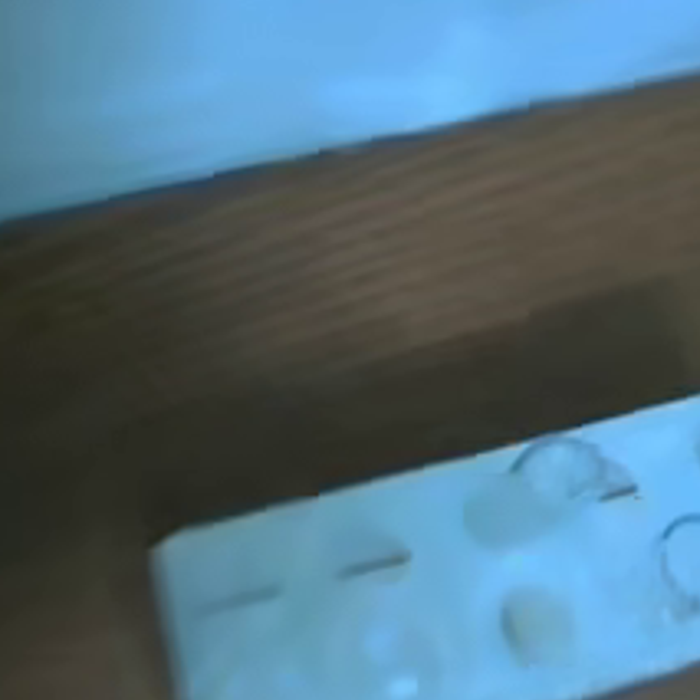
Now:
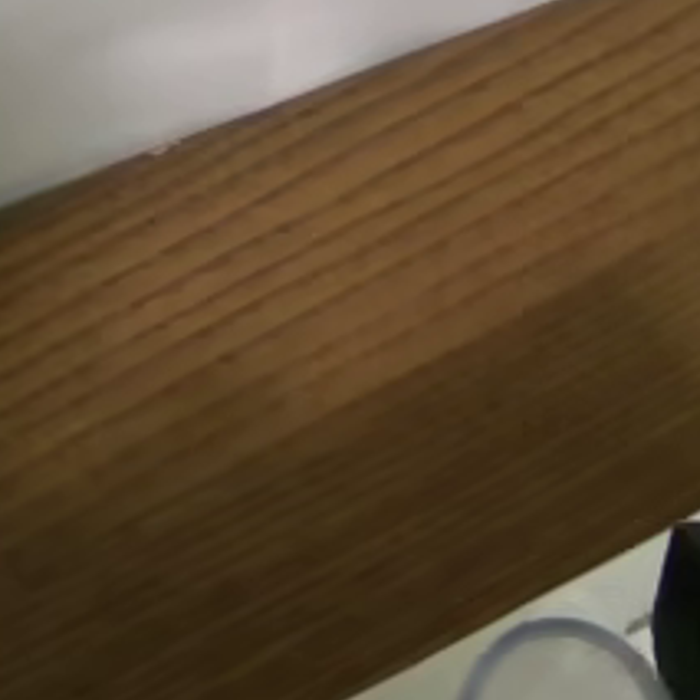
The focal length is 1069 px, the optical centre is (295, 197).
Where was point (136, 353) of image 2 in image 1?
[314, 286]
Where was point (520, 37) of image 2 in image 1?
[609, 108]
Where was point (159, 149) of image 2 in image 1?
[344, 150]
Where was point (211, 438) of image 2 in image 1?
[356, 348]
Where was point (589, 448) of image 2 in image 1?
[599, 397]
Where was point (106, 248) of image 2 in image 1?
[302, 213]
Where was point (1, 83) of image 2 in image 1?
[257, 100]
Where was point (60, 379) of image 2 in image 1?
[264, 294]
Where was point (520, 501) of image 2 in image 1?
[547, 421]
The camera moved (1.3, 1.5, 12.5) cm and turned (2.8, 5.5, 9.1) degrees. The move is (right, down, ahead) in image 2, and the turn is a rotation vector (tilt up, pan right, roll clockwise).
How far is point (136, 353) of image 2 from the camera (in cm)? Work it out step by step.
Match in image 1: (314, 286)
Lens distortion: small
Corrected for the turn = (314, 286) rotated by (-2.8, -5.5, -9.1) degrees = (230, 343)
Shift in x = 230 - 136 = 94 px
Pixels from centre = 230 - 295 = -65 px
Depth = (focal length * move right - pixels from centre * move ahead) / shift = (1069 * 1.3 - (-65) * 12.5) / 94 = (1389.7 - (-812.5)) / 94 = 2202.2 / 94 = 23.4 cm
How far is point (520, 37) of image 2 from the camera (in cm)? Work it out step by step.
Match in image 1: (609, 108)
Lens distortion: small
Corrected for the turn = (609, 108) rotated by (-2.8, -5.5, -9.1) degrees = (486, 122)
Shift in y = 122 - 37 = 85 px
Pixels from centre = 122 - 197 = -75 px
Depth = (focal length * move down - pixels from centre * move ahead) / shift = (1069 * 1.5 - (-75) * 12.5) / 85 = (1603.5 - (-937.5)) / 85 = 2541 / 85 = 29.9 cm
